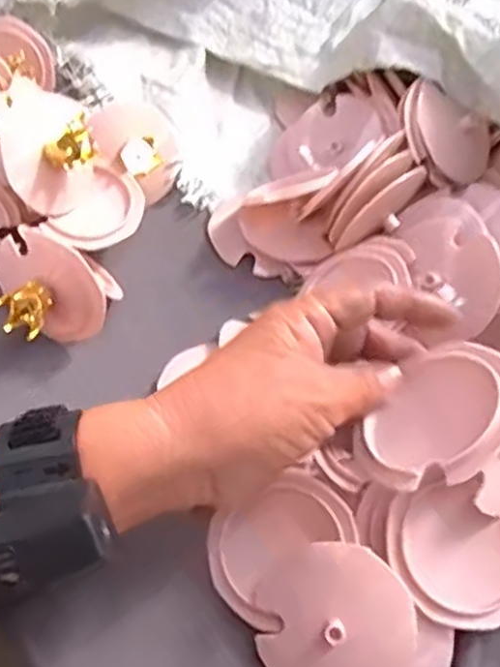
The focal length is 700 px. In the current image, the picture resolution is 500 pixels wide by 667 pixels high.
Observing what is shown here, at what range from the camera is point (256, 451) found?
293mm

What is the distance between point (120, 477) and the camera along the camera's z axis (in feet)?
0.941

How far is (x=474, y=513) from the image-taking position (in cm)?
37.4

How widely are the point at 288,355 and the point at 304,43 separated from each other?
0.378 m

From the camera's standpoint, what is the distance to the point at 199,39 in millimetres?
589

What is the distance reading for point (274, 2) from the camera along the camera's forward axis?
0.599 m

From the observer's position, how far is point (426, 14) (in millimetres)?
471

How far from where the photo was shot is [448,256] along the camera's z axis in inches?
18.50

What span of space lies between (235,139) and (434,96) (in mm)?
154

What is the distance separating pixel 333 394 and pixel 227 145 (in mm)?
305

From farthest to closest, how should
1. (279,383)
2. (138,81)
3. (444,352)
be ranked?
(138,81), (444,352), (279,383)

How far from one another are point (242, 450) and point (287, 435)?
0.77 inches

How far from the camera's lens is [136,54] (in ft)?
1.921

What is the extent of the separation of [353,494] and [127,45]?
421mm

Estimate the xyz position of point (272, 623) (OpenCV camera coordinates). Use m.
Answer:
(0.010, 0.141, 0.353)

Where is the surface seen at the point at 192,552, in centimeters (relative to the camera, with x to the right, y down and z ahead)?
(-3.0, 11.2, 36.7)

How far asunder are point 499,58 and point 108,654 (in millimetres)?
411

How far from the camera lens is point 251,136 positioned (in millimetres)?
560

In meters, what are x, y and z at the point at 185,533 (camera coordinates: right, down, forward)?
(-0.034, 0.103, 0.369)

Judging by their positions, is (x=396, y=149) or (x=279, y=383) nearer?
(x=279, y=383)

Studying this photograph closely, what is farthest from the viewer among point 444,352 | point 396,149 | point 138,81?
point 138,81

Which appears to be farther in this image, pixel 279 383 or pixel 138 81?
pixel 138 81

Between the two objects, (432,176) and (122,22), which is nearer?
(432,176)
